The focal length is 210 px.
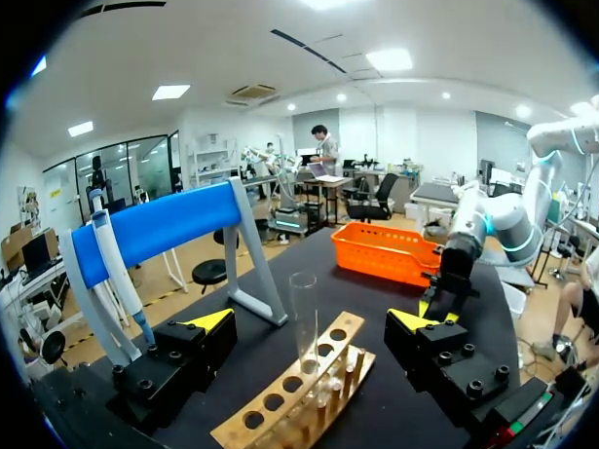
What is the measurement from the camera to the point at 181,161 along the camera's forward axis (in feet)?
13.722

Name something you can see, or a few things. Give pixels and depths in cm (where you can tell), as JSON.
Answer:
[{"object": "wooden rack", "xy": [265, 409], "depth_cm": 13.8}, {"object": "pipette", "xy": [119, 285]}, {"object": "test tube", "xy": [303, 316], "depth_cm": 15.5}]

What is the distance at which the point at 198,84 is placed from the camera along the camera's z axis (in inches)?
102.50

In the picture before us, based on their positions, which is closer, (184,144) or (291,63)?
(291,63)

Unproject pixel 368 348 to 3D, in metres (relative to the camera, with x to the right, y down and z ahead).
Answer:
(0.115, 0.208, 0.290)

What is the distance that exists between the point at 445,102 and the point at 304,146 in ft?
14.190

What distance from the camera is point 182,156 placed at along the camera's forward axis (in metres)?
4.125

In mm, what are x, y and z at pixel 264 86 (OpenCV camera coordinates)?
(-706, -2703, 3339)

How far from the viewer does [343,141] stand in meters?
5.377

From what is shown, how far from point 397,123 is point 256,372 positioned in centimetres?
531.3

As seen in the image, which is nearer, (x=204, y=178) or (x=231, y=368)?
(x=231, y=368)

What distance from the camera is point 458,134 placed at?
3.463 m

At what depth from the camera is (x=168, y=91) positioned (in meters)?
2.452

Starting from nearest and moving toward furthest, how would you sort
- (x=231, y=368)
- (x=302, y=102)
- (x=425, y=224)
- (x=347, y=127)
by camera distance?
(x=231, y=368) → (x=425, y=224) → (x=302, y=102) → (x=347, y=127)

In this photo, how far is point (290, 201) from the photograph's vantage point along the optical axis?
10.090 ft

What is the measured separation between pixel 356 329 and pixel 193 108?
5277 mm

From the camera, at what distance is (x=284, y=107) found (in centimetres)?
494.2

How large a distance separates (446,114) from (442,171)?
147.1 cm
